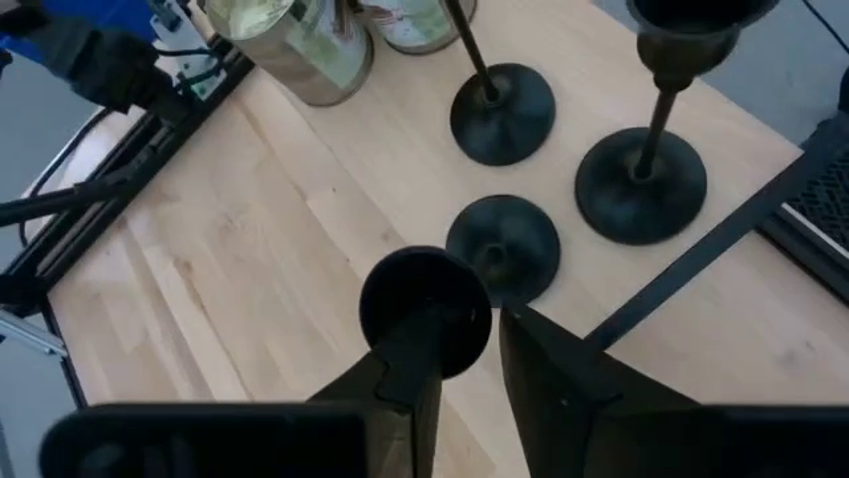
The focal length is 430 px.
[request] Which way — left or right — should the gripper slide to avoid the can at pixel 301,37?
1) left 2) right
[reply] 2
[request] From the camera's viewpoint, does the stem at pixel 665,104 sit closer or farther than the can at pixel 301,37?
1) farther 2) closer
[reply] 2
[request] In terms of horizontal position, does the black candle stick holder at pixel 641,181 sit left of the gripper?
1) Yes 2) No
[reply] 2
